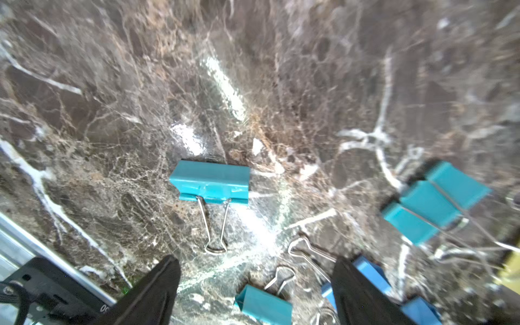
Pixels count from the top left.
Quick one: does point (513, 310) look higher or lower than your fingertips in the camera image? Lower.
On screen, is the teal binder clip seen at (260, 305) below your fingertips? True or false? True.
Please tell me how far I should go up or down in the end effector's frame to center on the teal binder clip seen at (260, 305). 3.6 inches down.
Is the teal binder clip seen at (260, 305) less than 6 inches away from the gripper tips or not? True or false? True.
